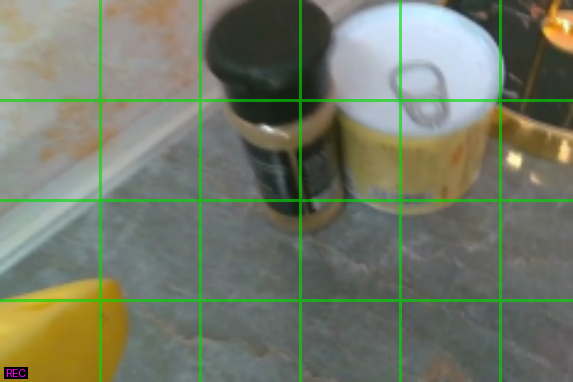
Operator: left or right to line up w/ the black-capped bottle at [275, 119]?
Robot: left
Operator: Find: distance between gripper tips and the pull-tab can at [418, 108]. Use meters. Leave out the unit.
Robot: 0.109
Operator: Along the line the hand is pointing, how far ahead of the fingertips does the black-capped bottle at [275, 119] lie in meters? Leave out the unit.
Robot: 0.076
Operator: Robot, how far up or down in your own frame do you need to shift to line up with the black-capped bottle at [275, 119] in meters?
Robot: up 0.002
